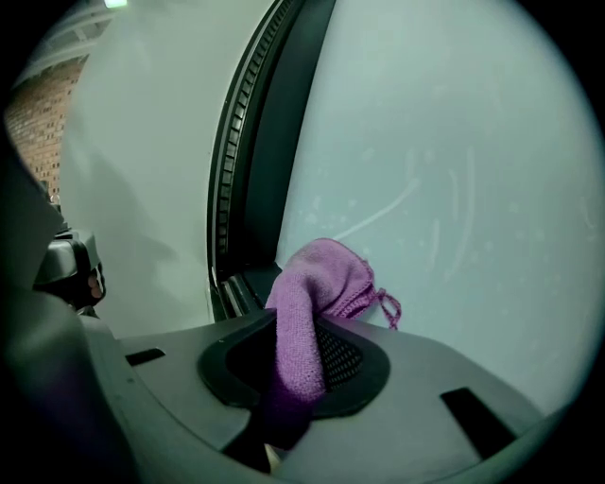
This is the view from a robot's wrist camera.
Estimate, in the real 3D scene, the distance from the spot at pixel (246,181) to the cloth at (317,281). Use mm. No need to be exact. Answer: 123 mm
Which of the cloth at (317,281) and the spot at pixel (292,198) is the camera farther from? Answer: The spot at pixel (292,198)
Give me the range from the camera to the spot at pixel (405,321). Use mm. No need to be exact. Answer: 82 mm
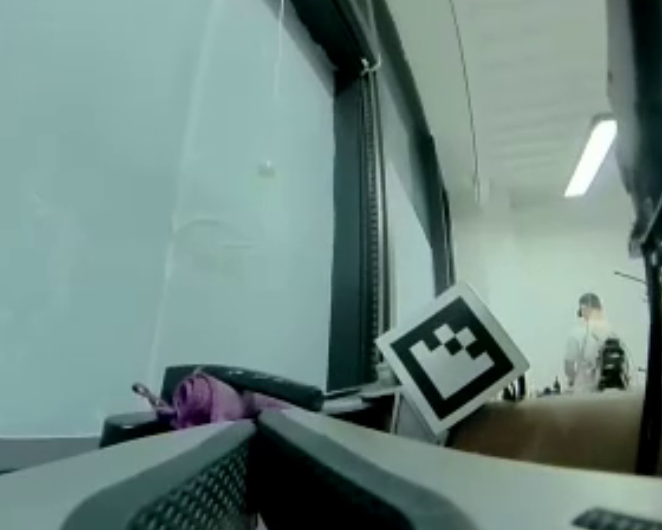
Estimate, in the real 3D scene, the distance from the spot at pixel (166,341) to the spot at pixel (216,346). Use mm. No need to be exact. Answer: 69 mm
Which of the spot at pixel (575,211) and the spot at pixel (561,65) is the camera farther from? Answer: The spot at pixel (575,211)
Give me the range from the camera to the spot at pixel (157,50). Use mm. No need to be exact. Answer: 281 mm
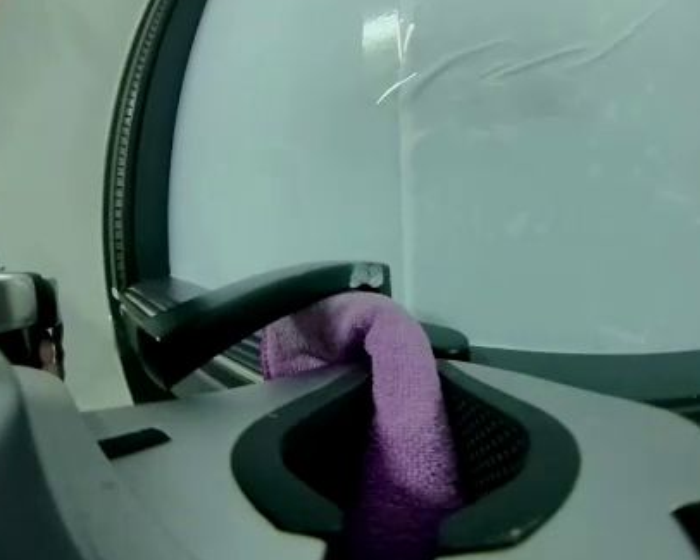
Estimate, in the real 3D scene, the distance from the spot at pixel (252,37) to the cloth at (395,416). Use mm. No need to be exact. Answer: 392 mm
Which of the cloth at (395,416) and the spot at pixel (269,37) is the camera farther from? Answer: The spot at pixel (269,37)
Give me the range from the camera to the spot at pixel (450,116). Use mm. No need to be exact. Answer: 141 mm
